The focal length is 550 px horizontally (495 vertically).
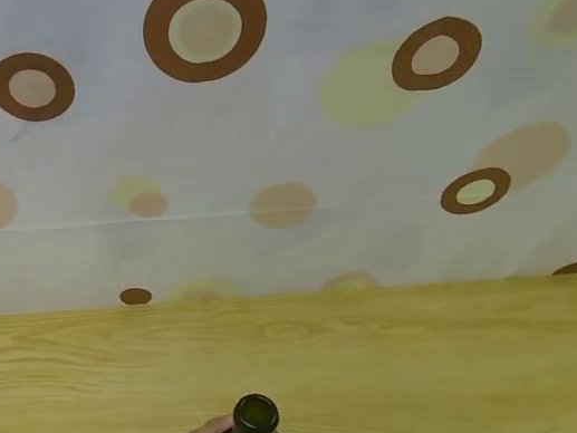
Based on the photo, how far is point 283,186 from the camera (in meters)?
0.624

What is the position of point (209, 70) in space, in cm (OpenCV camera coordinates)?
(-7.0, -14.1, 48.8)

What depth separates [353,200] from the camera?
0.663m

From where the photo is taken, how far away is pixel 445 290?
0.800 m

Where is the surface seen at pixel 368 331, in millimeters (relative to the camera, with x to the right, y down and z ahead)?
(96, 162, 740)

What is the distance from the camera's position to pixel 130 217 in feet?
1.985

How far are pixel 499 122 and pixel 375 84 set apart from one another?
146 millimetres

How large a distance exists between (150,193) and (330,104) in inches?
8.18

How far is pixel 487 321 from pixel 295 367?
10.01 inches

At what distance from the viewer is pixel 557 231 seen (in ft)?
2.525

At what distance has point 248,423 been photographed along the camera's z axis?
0.355 meters

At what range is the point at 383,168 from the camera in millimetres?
634

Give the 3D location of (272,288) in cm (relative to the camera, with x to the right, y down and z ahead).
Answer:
(-2.3, 10.6, 75.5)

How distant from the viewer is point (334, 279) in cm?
77.8

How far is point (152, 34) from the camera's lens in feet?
1.476
